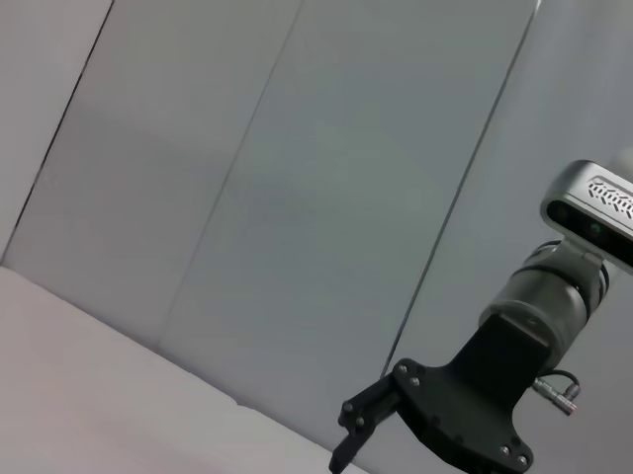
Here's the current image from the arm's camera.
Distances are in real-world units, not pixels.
distance from the spot at (177, 283) to the spot at (495, 246) is roughly 50.7 cm
The spot at (177, 283) has a depth from the camera of 100.1 cm.
In the real scene, the spot at (238, 101) and the spot at (416, 201) are separated by 35.4 cm, point to point.
Going straight from the spot at (443, 185) to the spot at (455, 285) covers 14.9 cm.
In this image, the depth of the spot at (416, 201) is roughly 88.8 cm.
Along the camera's viewing axis, the spot at (238, 101) is 101.6 cm out.
From where the picture was taken, the spot at (143, 67) is about 108.4 cm away.
